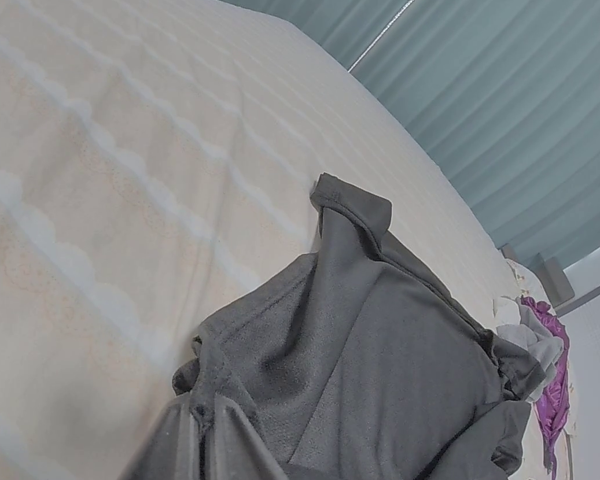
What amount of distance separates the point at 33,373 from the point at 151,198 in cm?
11.8

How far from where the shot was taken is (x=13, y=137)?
11.2 cm

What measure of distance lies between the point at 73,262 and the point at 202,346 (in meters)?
0.07

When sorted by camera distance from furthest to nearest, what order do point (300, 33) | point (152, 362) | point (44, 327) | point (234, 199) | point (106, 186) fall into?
1. point (300, 33)
2. point (234, 199)
3. point (106, 186)
4. point (152, 362)
5. point (44, 327)

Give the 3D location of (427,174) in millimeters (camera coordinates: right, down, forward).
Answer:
(397, -195, 927)

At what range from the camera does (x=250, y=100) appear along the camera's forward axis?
34.0 cm

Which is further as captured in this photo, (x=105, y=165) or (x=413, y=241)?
(x=413, y=241)

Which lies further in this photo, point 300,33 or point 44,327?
point 300,33

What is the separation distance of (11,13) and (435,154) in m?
1.75

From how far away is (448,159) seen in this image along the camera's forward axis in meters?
1.58

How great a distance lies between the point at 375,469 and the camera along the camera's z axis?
0.17 metres

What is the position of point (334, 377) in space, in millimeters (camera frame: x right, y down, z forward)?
(25, 86, 183)

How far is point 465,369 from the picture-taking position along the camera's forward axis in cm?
34.1

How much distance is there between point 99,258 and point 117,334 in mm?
40

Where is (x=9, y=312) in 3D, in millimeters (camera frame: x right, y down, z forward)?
(-116, 30, 82)

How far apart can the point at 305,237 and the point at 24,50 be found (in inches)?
11.03

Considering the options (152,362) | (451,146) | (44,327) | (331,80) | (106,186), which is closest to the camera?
(44,327)

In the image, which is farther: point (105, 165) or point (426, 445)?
point (426, 445)

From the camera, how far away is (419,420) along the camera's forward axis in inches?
8.96

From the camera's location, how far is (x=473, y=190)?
1.61 meters

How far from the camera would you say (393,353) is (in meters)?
0.25

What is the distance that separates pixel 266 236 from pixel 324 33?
1.61 meters

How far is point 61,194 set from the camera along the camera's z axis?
0.12 metres
